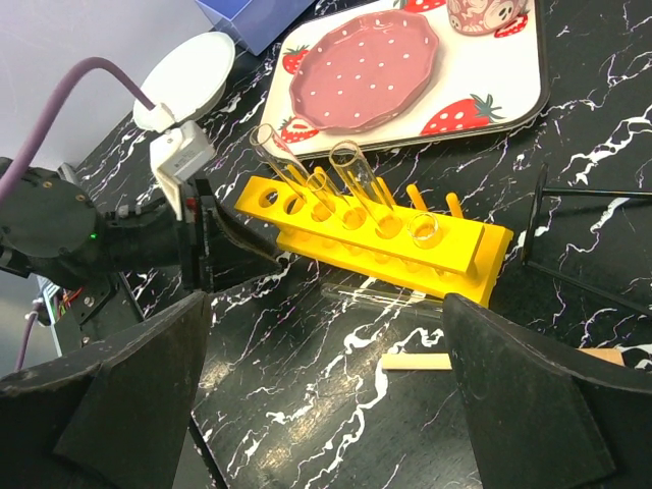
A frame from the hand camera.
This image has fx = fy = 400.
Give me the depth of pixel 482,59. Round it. 45 cm
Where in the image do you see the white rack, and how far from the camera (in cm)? No white rack in this image
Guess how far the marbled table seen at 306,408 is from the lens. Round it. 37 cm
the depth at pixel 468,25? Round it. 46 cm
